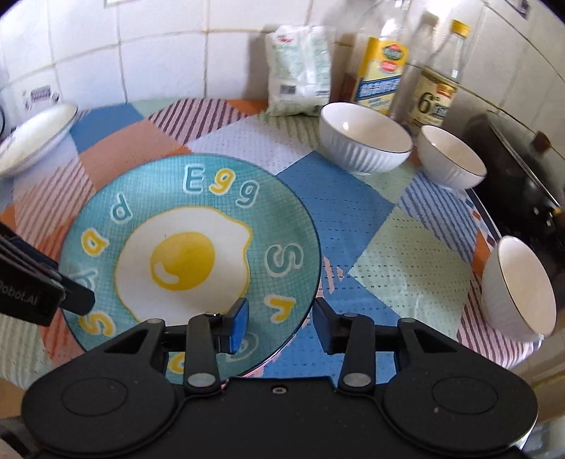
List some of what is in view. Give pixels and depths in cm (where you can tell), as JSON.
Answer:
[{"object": "white plate", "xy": [35, 136]}, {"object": "checked cloth", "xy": [388, 240], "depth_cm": 25.7}, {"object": "dark stove", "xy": [522, 184]}, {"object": "white bag", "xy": [300, 71], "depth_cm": 31.7}]

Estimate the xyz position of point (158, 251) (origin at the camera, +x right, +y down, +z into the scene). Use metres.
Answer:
(-0.098, 0.005, 0.200)

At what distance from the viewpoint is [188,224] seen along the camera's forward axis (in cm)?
21.6

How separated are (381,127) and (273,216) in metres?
0.22

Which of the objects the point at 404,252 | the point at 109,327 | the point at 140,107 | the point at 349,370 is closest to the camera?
the point at 349,370

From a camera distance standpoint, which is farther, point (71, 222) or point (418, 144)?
point (418, 144)

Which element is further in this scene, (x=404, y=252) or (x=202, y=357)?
(x=404, y=252)

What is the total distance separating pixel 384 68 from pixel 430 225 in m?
0.23

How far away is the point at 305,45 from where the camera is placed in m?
0.30

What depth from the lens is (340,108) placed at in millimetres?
310

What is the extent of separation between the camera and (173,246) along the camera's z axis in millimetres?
204

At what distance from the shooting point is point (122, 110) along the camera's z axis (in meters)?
0.35

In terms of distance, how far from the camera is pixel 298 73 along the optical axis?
0.32m

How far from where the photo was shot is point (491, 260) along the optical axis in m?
0.20

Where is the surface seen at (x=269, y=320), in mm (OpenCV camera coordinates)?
(-7, 44, 156)

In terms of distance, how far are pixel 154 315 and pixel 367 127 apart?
0.33m

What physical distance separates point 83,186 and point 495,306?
0.45 meters

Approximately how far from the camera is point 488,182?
0.35m
